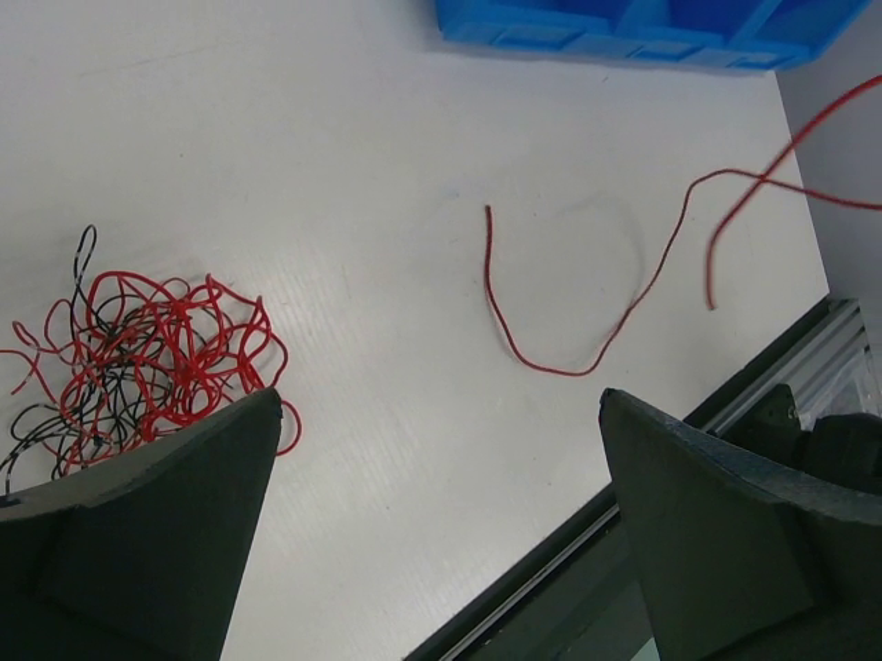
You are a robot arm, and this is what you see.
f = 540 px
How far left/right must the TCP travel to sit in line with the bright blue plastic bin seen at (525,24)? right: 0.060 meters
So how far away from us is the bright blue plastic bin seen at (525,24) in this picture? about 0.390 meters
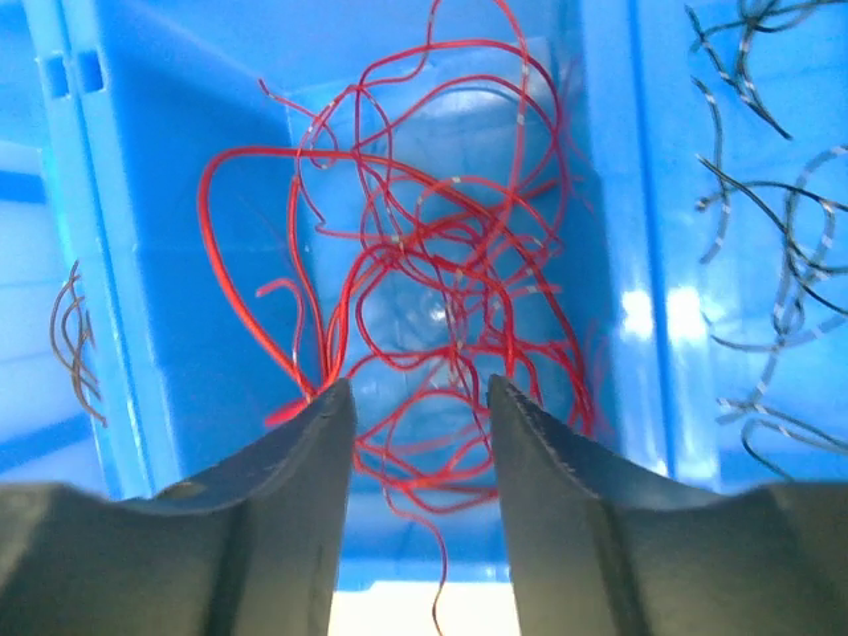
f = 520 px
How far left/right must the TCP travel to sit in line with the blue bin seen at (125,93)? left: 0.088 meters
So how far away from us is the blue bin seen at (125,93) in this picture? about 0.152 meters
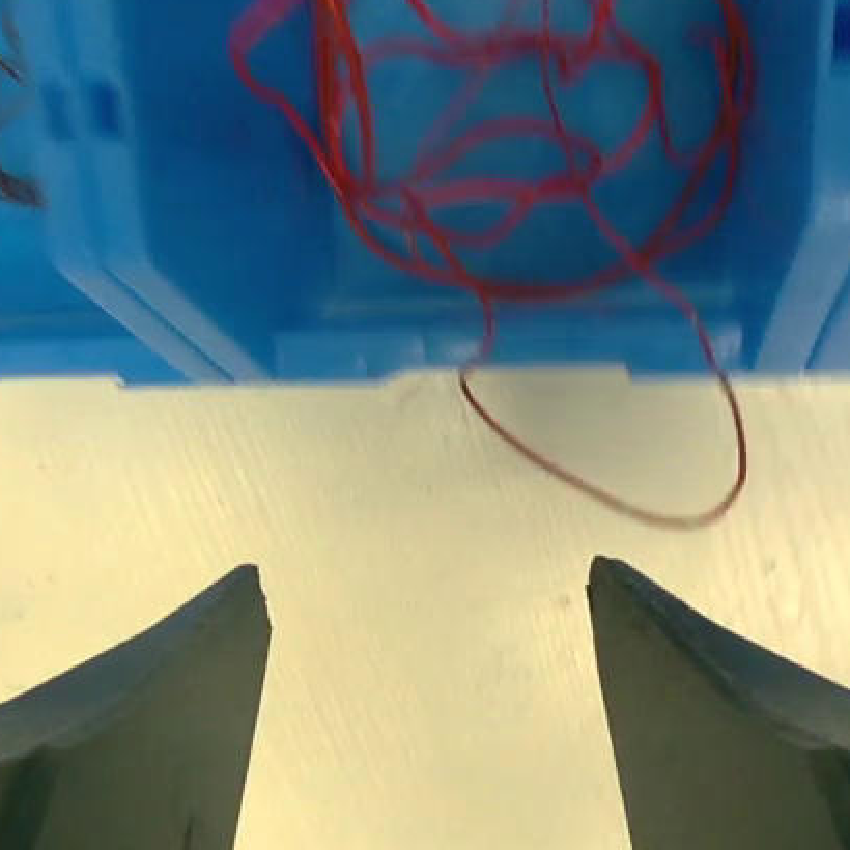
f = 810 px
How far left/right must the TCP travel to sit in line with the blue bin seen at (191,251)? left: 0.056 meters
So how far away from us is the blue bin seen at (191,251) in this picture? about 0.188 meters
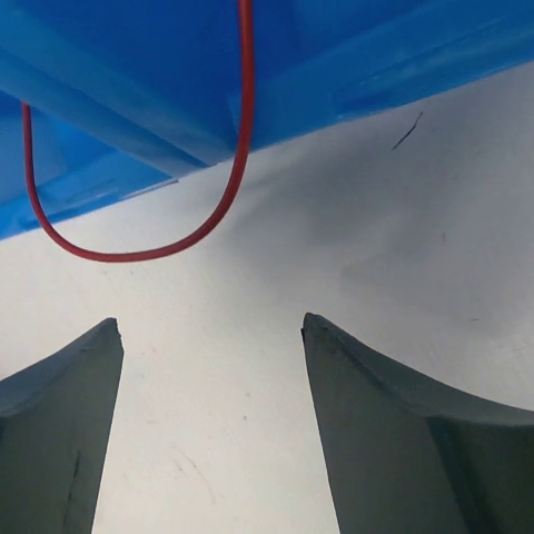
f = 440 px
How far left/right must the TCP travel to sit in line with the blue bin seen at (132,75)? left: 0.016 meters
So how far away from us is the blue bin seen at (132,75) in this picture? about 0.090 meters
